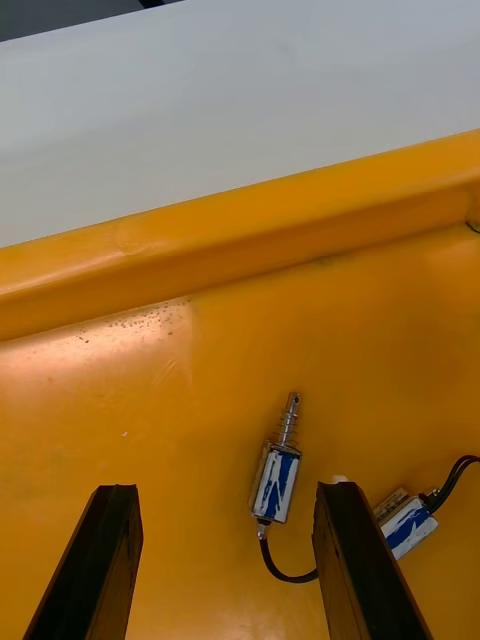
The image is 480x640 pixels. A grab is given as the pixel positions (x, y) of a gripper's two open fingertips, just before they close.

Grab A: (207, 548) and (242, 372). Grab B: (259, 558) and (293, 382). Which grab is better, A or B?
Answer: B

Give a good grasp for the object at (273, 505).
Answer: [[234, 454], [319, 478]]

